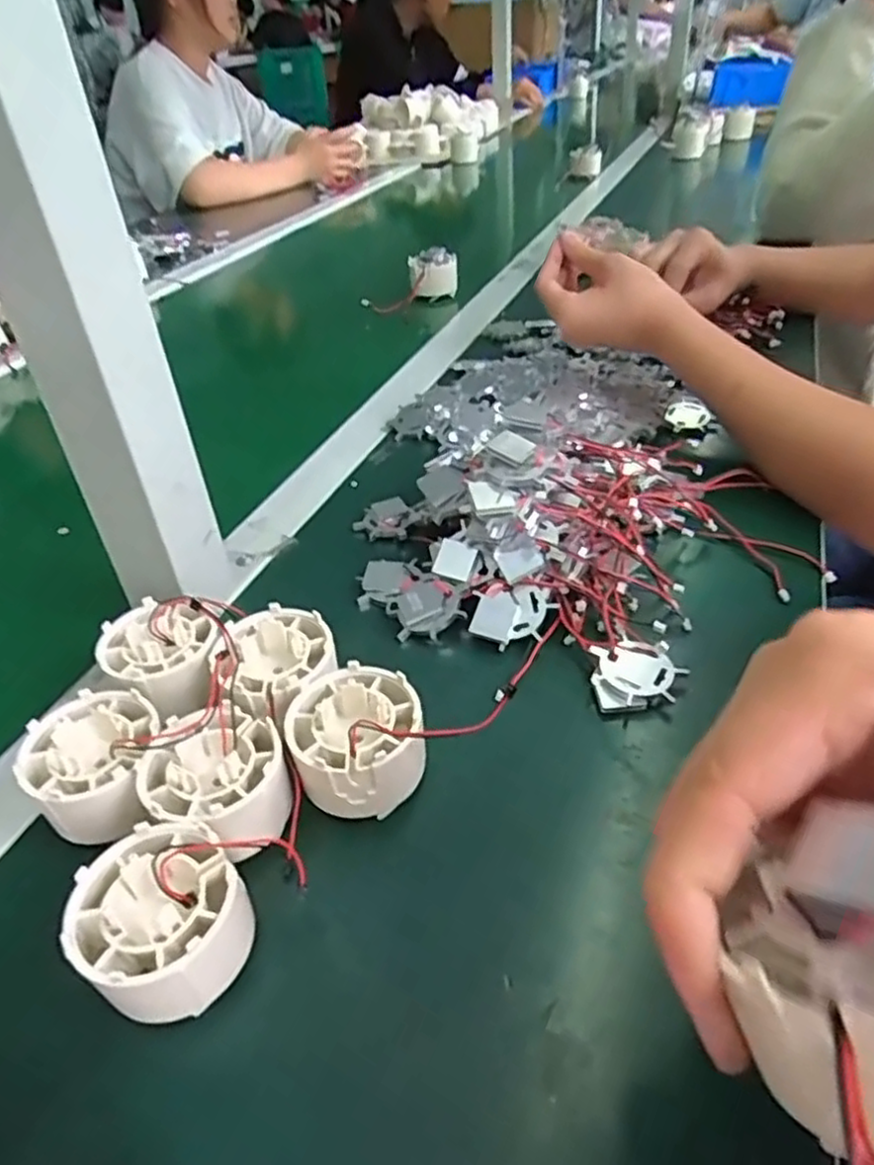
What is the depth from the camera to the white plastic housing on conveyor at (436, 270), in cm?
80.5
